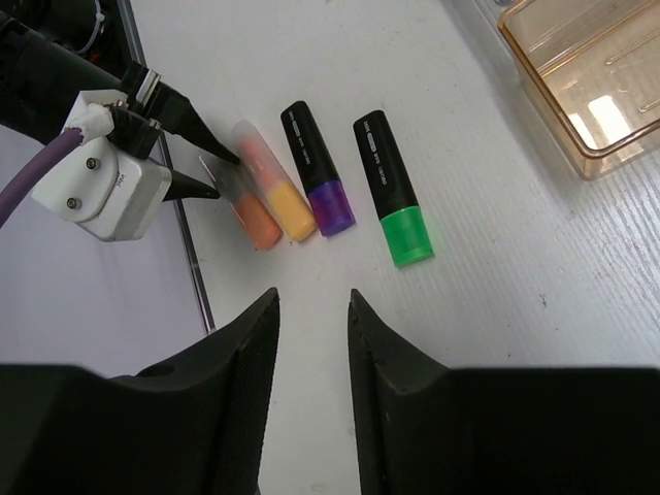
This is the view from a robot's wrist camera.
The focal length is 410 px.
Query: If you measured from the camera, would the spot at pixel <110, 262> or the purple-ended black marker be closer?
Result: The purple-ended black marker
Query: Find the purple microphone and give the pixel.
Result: The camera can't see the purple microphone from here.
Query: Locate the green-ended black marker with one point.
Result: <394, 197>
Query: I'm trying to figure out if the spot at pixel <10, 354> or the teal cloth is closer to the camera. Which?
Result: I'd need a view that shows the teal cloth, and this one doesn't.
